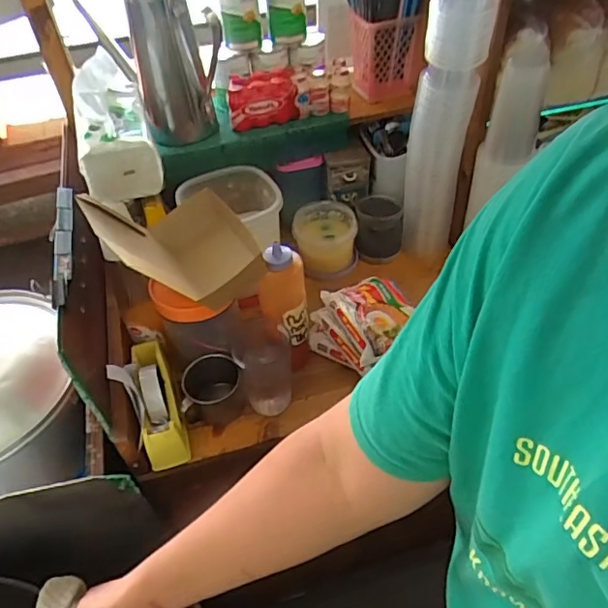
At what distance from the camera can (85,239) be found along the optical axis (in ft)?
2.660

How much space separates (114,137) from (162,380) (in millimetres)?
345

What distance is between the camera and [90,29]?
40.77 inches

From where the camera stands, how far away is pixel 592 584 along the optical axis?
254 millimetres

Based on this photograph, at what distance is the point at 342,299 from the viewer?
33.90 inches

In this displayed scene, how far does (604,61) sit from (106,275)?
0.846 m

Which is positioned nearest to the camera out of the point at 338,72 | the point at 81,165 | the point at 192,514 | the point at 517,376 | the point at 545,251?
the point at 545,251

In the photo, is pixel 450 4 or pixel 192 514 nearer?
pixel 450 4

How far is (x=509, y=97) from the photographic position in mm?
795

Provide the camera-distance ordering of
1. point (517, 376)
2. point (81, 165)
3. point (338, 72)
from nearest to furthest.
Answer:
point (517, 376)
point (81, 165)
point (338, 72)

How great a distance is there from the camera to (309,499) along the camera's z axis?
0.451 m

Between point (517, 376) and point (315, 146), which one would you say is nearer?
point (517, 376)

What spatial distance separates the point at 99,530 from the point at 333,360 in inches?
16.66

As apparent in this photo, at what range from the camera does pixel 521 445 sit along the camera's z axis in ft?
0.977

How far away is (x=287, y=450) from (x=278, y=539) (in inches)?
2.96

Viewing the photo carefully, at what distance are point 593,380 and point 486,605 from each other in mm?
217

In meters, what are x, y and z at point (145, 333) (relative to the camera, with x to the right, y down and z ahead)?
(-0.244, 0.046, 0.843)

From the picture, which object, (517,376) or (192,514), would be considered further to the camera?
(192,514)

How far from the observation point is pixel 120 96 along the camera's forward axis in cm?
79.3

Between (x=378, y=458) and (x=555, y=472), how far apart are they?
5.51 inches

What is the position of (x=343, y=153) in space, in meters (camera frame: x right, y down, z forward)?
(0.074, -0.284, 1.033)

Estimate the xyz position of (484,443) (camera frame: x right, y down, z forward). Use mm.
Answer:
(106, 82, 320)

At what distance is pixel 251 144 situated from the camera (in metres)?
0.989
